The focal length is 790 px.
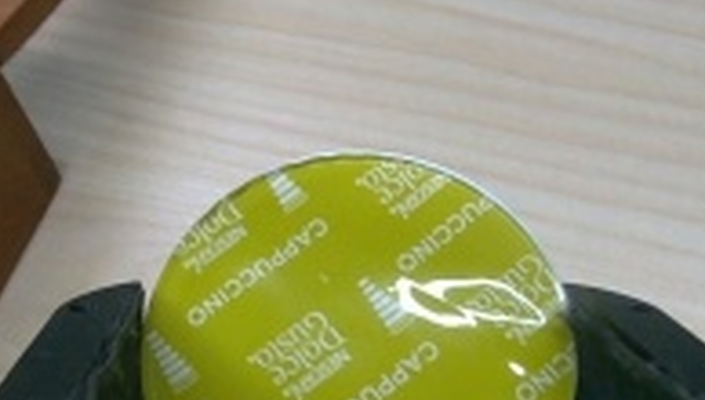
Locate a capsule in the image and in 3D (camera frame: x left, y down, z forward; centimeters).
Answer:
(357,358), at (0.0, 1.6, 7.9)

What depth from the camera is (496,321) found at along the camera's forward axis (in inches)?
3.25

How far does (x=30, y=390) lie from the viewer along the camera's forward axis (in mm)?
67

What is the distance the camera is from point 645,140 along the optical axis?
207 mm

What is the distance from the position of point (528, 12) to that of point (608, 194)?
61 mm

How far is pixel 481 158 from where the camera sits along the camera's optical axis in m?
0.205

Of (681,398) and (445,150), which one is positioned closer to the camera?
(681,398)

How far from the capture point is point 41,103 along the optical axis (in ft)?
0.713

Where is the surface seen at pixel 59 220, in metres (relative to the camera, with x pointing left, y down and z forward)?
(0.075, 0.005, 0.197)

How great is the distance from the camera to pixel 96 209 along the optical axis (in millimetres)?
199

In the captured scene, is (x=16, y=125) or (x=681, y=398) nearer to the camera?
(x=681, y=398)

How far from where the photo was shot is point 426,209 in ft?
0.286

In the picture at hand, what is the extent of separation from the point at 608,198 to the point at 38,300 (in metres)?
0.140

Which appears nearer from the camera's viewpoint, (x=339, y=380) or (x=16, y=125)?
(x=339, y=380)

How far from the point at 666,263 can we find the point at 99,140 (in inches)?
5.71

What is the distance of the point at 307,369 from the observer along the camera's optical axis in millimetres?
78

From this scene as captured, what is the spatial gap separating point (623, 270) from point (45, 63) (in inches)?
6.48

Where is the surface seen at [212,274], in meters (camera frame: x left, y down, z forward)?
(0.015, 0.008, 0.084)
